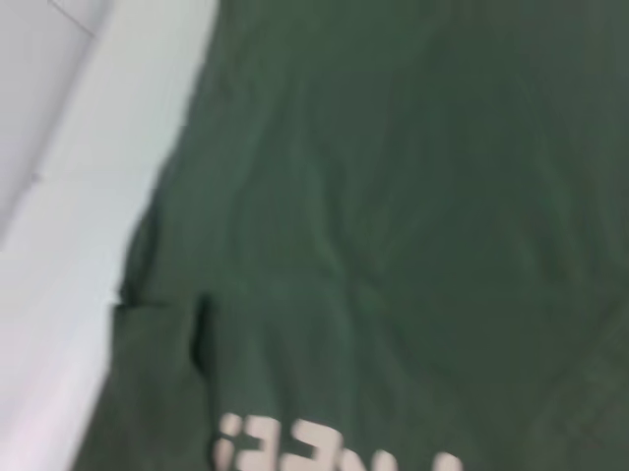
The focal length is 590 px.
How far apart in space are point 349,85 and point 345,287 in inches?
6.93

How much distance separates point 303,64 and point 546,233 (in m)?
0.283

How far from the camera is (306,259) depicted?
41.3 cm

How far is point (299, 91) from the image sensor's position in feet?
1.658

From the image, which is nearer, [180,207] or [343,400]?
[343,400]

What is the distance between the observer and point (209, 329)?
44.0 centimetres

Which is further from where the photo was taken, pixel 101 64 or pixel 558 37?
pixel 101 64

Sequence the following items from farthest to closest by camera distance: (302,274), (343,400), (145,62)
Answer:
(145,62), (302,274), (343,400)

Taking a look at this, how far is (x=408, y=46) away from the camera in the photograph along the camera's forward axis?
0.449 m

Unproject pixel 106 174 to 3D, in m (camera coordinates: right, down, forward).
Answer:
(-0.222, -0.065, 0.645)

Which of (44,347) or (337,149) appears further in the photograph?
(44,347)

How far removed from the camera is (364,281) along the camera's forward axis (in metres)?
0.374

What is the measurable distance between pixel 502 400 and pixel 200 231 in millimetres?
292

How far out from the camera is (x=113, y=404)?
0.456m

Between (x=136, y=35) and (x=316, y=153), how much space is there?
42.1 cm

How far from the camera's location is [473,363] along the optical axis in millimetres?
309

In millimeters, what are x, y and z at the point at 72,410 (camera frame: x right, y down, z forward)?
(-200, 145, 499)

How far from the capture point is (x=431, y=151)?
389mm

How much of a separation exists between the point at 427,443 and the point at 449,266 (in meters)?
0.098

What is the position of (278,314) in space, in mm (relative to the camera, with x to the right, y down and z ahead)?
(-25, 54, 406)

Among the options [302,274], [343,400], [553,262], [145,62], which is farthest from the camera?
[145,62]

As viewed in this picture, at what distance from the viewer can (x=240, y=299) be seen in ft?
1.425

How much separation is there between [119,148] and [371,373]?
0.431 m
